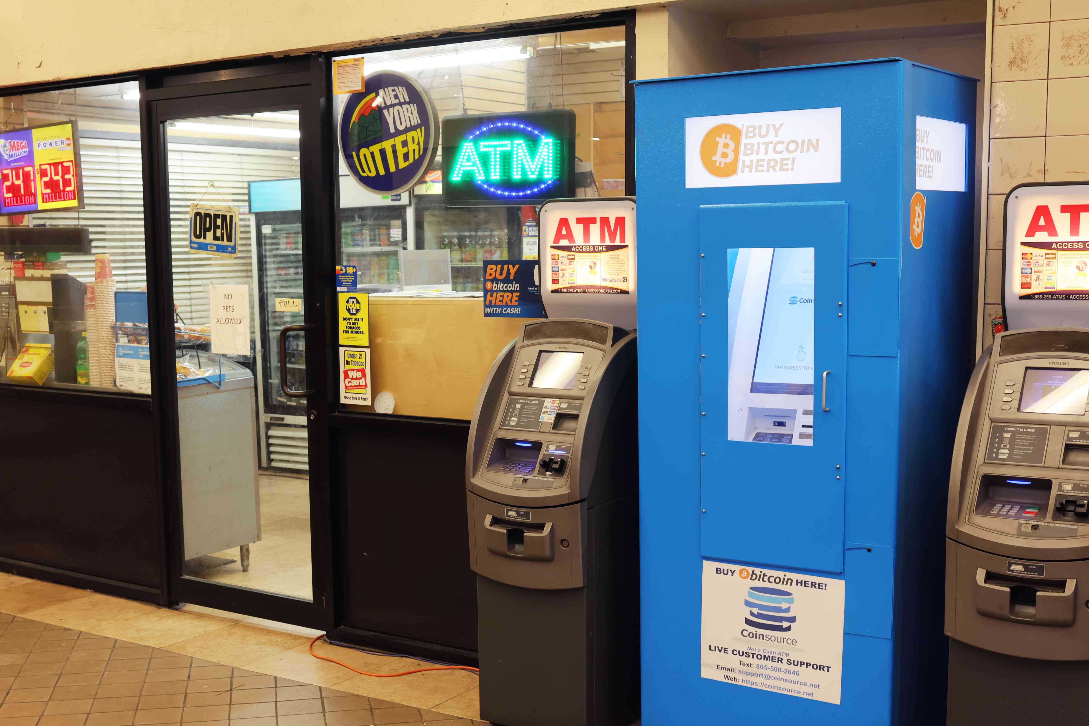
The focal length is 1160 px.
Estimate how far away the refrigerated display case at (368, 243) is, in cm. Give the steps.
Edge pixels: (371, 206), (371, 292)
Physical size ≈ 35.8 cm
Apparent size = 292 − 206 = 86 px
Distance = focal length × physical size ÷ apparent size = 1160 × 35.8 ÷ 86 = 482.9 cm
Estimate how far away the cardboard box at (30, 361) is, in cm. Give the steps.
Edge pixels: (8, 369), (53, 368)
Physical size ≈ 23.9 cm
Apparent size = √((53 − 8)² + (369 − 368)²) = 45 px
Distance = focal length × physical size ÷ apparent size = 1160 × 23.9 ÷ 45 = 616.1 cm
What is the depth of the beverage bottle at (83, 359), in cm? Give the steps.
Edge pixels: (83, 334), (84, 385)
Physical size ≈ 26.4 cm
Apparent size = √((84 − 83)² + (385 − 334)²) = 51 px
Distance = focal length × physical size ÷ apparent size = 1160 × 26.4 ÷ 51 = 600.5 cm
